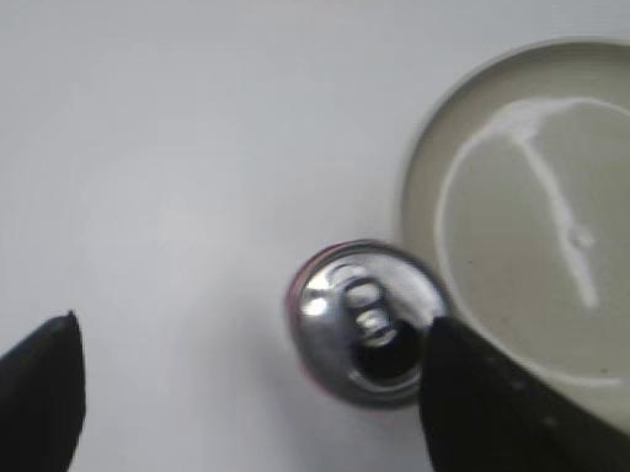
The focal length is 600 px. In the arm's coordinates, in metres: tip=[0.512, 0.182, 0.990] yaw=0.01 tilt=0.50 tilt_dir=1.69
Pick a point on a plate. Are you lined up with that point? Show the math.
Plate: at (532, 232)
Spot straight below the gripper: (265, 305)
Gap right in the image ≈ 0.139 m
Gap up in the image ≈ 0.041 m
Image right, in the arm's axes = (cos(yaw), sin(yaw)) = (cos(0.01), sin(0.01)) = (1.000, 0.010)
Image up, in the arm's axes = (-sin(yaw), cos(yaw)) = (-0.010, 1.000)
Move = gap right * image right + gap up * image up = 0.139 * (1.000, 0.010) + 0.041 * (-0.010, 1.000) = (0.139, 0.042) m
New position = tip + move = (0.512, 0.182) + (0.139, 0.042) = (0.651, 0.224) m
Distance to move = sqrt(0.139^2 + 0.042^2) = 0.145 m
Lined up (within 0.02 m)? 0.145 >= 0.02, so no
